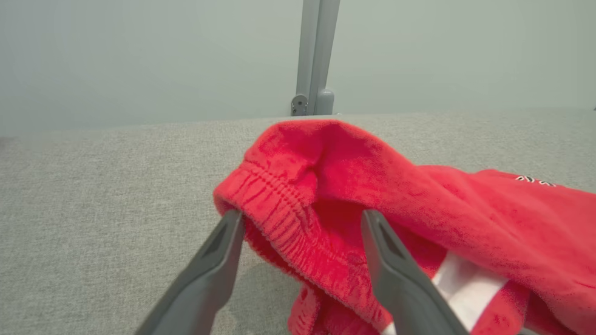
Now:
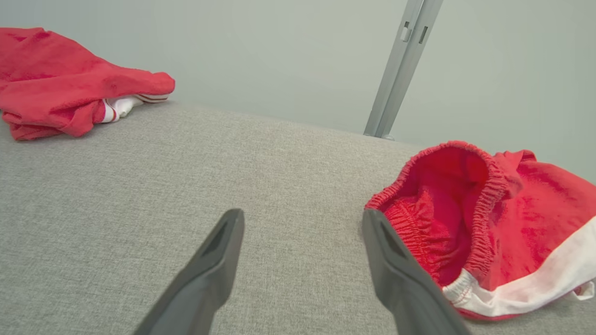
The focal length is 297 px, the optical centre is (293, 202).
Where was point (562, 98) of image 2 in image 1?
[508, 11]
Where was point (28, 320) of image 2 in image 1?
out of view
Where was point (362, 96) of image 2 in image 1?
[283, 53]
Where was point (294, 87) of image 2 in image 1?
[193, 59]
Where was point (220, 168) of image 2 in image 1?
[53, 288]
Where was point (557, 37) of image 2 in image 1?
out of view
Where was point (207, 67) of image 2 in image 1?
[68, 55]
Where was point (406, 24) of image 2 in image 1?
out of view
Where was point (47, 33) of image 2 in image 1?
out of view
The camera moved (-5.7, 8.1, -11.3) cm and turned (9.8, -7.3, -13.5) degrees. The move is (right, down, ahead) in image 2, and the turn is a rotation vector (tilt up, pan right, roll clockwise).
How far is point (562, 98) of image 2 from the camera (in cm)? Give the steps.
Match in image 1: (508, 11)
Lens distortion: too large to triangulate
Estimated depth: about 72.2 cm
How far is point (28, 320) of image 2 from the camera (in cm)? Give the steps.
Match in image 1: out of view, so can't triangulate
Estimated depth: about 15.5 cm
